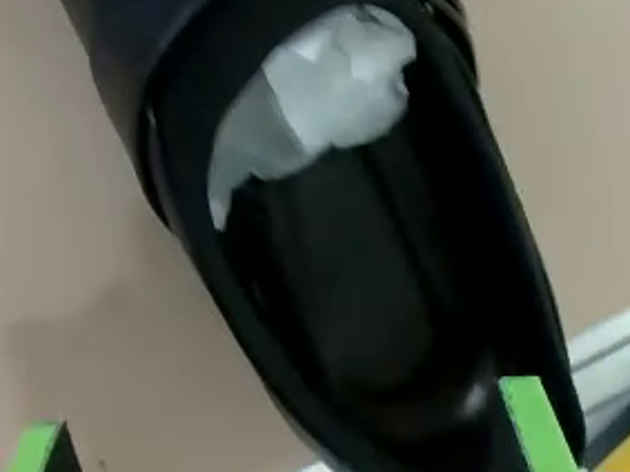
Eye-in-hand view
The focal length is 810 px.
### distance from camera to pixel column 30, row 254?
22.1 centimetres

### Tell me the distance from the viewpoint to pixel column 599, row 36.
24.2 centimetres

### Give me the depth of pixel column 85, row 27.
15.4 centimetres

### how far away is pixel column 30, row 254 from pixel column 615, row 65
19.0 centimetres

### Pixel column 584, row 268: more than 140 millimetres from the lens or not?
yes

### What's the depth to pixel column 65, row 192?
21.9 centimetres

